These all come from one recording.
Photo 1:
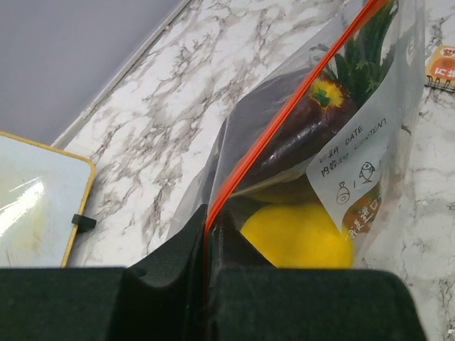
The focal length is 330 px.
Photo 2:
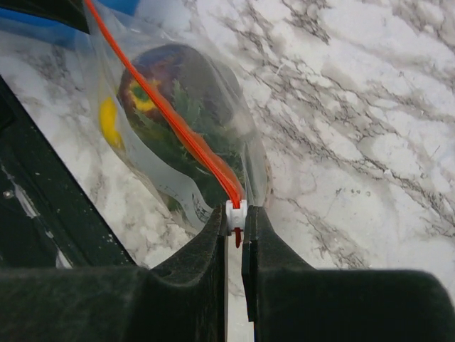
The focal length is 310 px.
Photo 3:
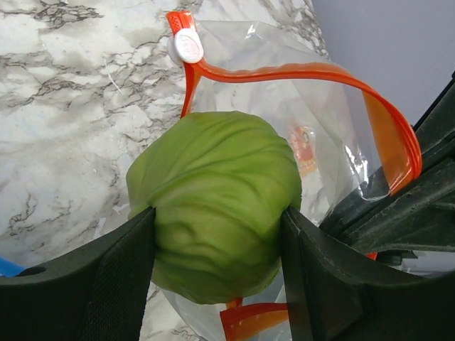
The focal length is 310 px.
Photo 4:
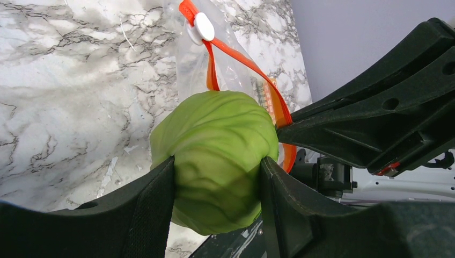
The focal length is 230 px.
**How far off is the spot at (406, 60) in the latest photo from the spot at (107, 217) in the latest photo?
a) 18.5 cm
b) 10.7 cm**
a) 18.5 cm

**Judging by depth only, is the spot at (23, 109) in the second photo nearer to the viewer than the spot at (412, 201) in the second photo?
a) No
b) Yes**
a) No

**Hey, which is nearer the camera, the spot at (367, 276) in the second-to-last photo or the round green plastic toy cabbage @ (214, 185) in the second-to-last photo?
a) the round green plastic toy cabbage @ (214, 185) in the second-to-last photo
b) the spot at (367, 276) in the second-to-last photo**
b) the spot at (367, 276) in the second-to-last photo

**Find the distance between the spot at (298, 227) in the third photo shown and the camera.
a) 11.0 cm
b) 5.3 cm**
a) 11.0 cm

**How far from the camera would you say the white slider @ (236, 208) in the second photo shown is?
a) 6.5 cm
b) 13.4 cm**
b) 13.4 cm

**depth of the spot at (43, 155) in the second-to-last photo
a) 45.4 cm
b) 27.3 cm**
b) 27.3 cm

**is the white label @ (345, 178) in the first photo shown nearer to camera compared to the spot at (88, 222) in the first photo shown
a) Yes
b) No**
a) Yes

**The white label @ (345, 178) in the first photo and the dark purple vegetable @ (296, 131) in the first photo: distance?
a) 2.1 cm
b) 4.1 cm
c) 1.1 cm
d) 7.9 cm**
b) 4.1 cm

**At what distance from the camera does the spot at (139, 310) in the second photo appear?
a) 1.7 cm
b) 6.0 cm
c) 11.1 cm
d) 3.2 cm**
d) 3.2 cm

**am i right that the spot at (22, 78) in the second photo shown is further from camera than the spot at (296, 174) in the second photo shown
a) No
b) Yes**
b) Yes

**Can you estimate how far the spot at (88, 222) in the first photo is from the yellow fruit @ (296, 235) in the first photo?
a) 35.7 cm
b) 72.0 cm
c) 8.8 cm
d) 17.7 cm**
a) 35.7 cm

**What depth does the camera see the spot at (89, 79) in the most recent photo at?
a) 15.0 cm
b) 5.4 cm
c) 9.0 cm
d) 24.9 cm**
d) 24.9 cm

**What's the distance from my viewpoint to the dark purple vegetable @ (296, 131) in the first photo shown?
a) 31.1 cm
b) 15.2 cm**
b) 15.2 cm

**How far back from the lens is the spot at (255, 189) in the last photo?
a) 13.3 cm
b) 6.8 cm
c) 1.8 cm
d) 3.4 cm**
a) 13.3 cm

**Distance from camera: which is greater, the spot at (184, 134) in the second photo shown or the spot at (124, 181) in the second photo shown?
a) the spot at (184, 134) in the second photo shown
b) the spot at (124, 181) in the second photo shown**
b) the spot at (124, 181) in the second photo shown

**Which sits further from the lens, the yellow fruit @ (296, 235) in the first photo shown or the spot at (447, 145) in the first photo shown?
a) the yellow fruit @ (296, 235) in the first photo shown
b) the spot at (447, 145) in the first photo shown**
b) the spot at (447, 145) in the first photo shown

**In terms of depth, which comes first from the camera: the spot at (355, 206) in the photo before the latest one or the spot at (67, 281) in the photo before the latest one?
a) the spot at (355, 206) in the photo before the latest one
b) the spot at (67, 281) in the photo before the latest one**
b) the spot at (67, 281) in the photo before the latest one

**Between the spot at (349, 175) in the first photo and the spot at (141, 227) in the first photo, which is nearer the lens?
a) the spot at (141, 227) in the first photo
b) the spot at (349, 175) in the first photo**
b) the spot at (349, 175) in the first photo

